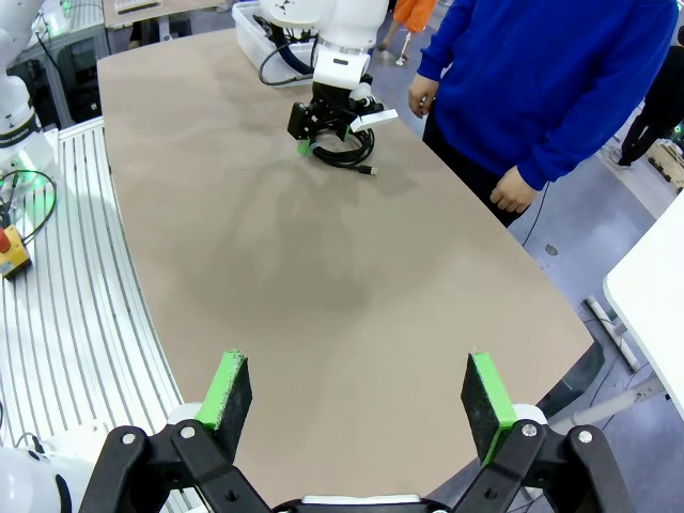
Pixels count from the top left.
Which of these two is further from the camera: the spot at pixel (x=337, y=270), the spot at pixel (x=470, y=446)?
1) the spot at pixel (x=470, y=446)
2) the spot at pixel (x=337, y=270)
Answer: 2
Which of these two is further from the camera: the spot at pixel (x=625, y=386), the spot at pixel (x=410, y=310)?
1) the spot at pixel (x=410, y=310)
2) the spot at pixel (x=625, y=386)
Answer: 2
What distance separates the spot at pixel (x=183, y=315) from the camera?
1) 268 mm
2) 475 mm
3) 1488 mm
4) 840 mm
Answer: 2
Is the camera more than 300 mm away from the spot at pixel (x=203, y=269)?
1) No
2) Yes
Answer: 2
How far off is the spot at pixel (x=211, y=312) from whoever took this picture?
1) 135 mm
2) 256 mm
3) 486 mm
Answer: 3
